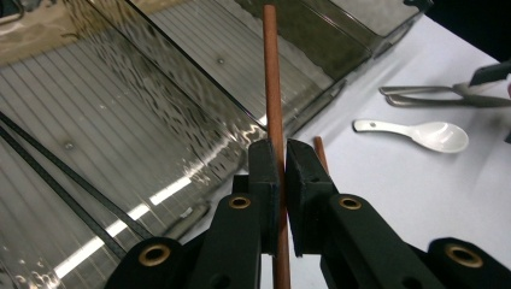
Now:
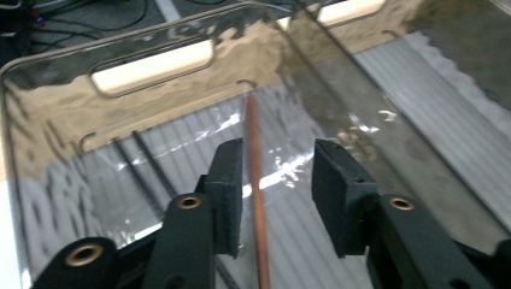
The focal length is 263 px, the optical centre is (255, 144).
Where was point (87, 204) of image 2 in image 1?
out of view
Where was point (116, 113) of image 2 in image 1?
out of view
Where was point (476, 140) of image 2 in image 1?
[257, 55]
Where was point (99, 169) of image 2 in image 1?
out of view
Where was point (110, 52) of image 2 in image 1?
out of view
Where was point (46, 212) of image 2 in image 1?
out of view
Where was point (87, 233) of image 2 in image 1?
out of view
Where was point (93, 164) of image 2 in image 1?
out of view
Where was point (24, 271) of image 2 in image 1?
out of view
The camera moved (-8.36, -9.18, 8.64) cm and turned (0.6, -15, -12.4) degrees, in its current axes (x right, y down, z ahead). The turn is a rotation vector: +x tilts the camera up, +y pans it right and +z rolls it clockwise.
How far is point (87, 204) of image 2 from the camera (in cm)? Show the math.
Match in image 1: out of view, so can't triangulate
Depth ~ 17.0 cm
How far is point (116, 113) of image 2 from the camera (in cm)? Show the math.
Match in image 1: out of view, so can't triangulate
Depth ~ 19.8 cm
